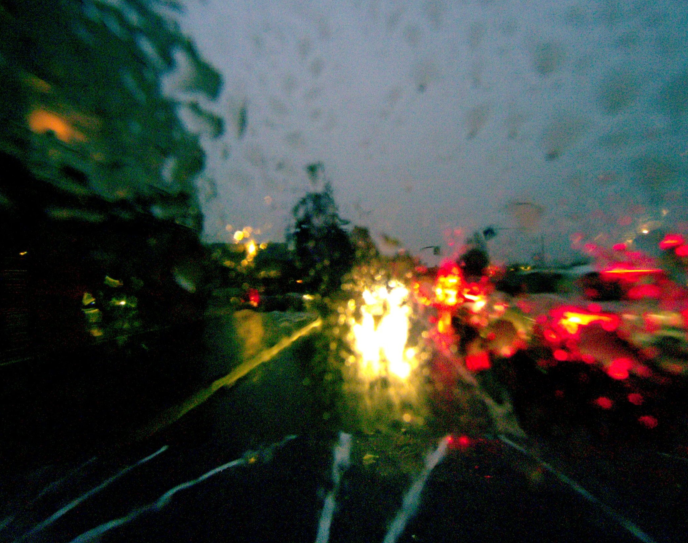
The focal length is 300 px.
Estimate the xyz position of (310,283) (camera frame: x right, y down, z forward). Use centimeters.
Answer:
(-355, 124, 3140)

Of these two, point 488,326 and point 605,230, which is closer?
point 488,326

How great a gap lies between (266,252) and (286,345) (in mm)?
53211

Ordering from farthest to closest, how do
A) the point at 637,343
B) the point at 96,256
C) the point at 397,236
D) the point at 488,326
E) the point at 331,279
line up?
the point at 397,236 → the point at 331,279 → the point at 96,256 → the point at 488,326 → the point at 637,343

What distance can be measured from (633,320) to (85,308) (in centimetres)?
977

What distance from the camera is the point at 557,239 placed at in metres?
26.2

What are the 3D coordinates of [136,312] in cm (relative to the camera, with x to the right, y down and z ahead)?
(-734, 144, 1075)

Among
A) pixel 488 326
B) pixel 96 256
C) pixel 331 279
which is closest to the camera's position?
pixel 488 326

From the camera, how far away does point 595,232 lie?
4803 cm

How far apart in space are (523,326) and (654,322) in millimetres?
1636

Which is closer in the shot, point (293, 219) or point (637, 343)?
point (637, 343)

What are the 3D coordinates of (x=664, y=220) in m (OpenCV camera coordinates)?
(3.65, -0.58, 3.45)

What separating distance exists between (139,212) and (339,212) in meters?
27.0

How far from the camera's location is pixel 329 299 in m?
28.1

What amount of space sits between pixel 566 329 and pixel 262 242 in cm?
5993

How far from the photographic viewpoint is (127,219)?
8.01m

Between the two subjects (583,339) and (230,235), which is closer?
(583,339)

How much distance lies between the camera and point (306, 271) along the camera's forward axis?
33.7 metres

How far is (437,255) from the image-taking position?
39.4 metres

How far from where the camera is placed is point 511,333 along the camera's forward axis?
17.7ft

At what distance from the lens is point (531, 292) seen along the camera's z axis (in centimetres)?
472

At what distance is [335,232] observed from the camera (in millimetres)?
34193

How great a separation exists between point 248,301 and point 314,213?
451 inches
